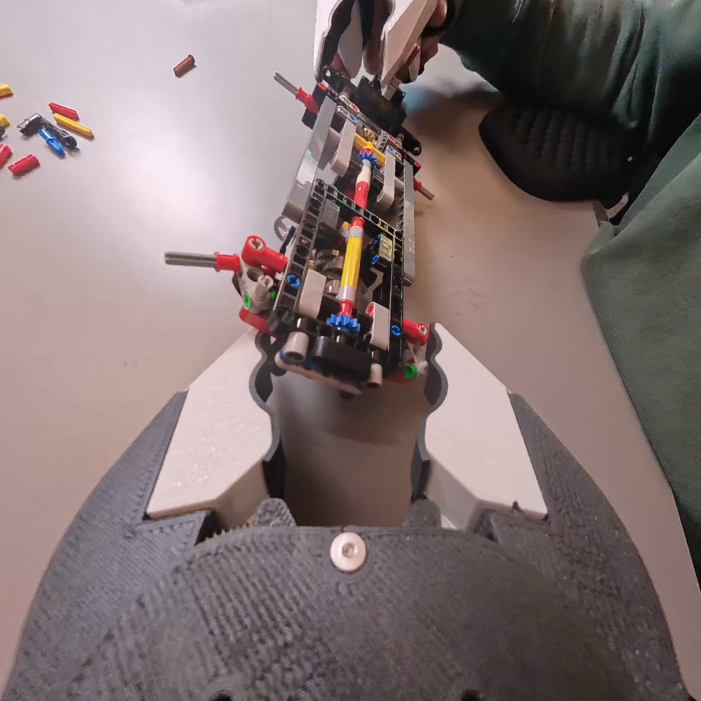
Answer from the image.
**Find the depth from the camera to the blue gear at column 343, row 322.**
11.2 cm

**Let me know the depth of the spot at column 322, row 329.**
11.2 cm

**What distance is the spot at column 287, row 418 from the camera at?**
15.4 cm

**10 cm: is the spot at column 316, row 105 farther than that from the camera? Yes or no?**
yes

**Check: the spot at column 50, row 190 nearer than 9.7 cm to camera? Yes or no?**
no

